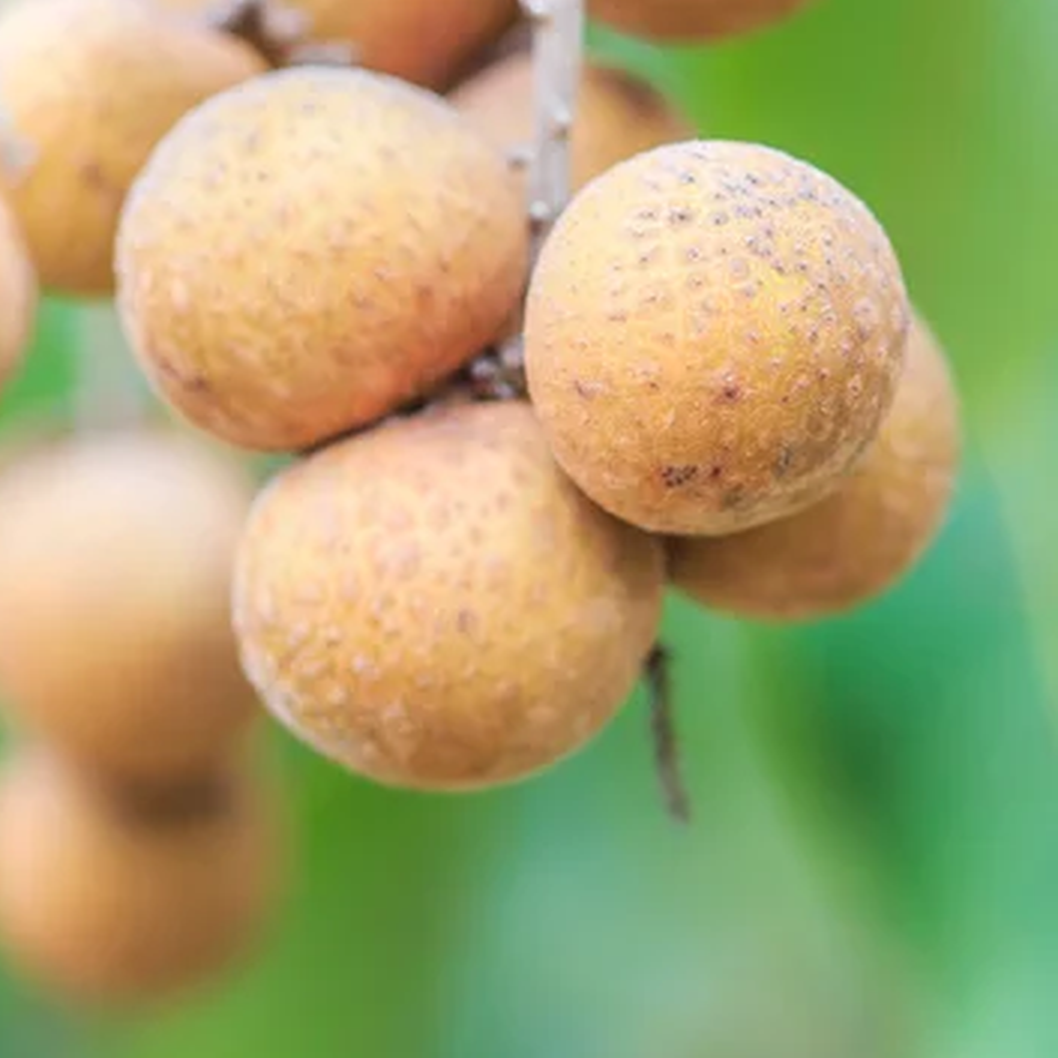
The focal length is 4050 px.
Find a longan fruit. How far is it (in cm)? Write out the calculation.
Position in the image: (442, 600)
Opposite edges: (238, 576), (654, 627)
Span in the image = √((654 - 238)² + (627 - 576)²) = 419 px
Actual span ≈ 2.6 cm
Depth = focal length × actual span / span in the image = 4050 × 2.6 / 419 = 25.1 cm
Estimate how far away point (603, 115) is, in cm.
27.8
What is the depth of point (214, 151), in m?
0.255
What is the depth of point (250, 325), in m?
0.254
